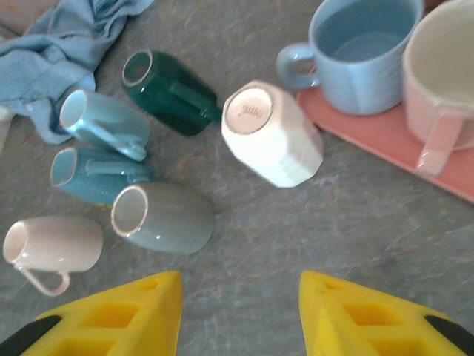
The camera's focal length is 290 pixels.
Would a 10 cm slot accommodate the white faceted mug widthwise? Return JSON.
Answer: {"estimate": true}
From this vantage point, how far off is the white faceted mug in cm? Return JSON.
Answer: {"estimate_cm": 23.9}
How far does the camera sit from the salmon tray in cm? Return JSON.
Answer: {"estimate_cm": 30.1}
